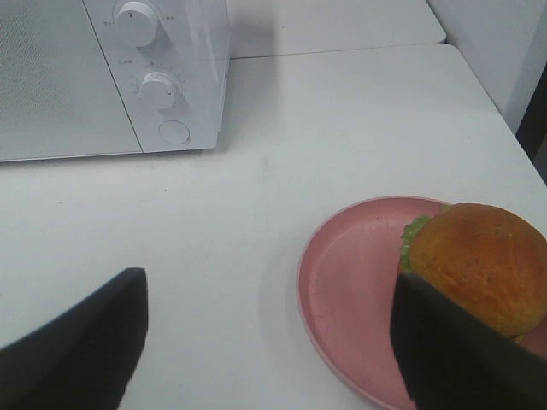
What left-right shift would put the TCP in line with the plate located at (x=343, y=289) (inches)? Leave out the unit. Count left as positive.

-2.7

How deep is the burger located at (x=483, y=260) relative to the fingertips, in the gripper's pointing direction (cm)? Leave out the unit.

14.5

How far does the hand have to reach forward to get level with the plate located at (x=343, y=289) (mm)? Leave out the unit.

231

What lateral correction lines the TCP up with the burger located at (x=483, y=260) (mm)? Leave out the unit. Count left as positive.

-141

